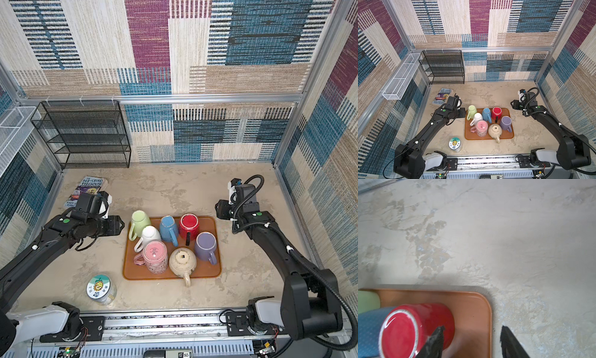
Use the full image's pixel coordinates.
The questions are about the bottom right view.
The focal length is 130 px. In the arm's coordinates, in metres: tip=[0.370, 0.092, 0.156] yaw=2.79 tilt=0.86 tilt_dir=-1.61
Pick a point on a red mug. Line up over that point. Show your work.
Red mug: pixel (411, 331)
Spot straight below the gripper: (497, 321)
Offset right in the picture ≈ -0.104 m
Offset up in the picture ≈ -0.008 m
Picture right, in the arm's axes = (cos(yaw), sin(yaw)) = (cos(2.79), sin(2.79)) = (-0.939, 0.344)
Picture up, in the arm's axes = (-sin(yaw), cos(yaw)) = (-0.344, -0.939)
Move = offset right × picture right + offset up × picture up = -0.104 × (-0.939, 0.344) + (-0.008) × (-0.344, -0.939) = (0.100, -0.028) m
Target = tip + move = (0.370, 0.092) + (0.100, -0.028) = (0.470, 0.064) m
Distance to move = √(0.100² + (-0.028)²) = 0.104 m
Lined up to begin with (within 0.02 m)? 0.104 ≥ 0.02, so no
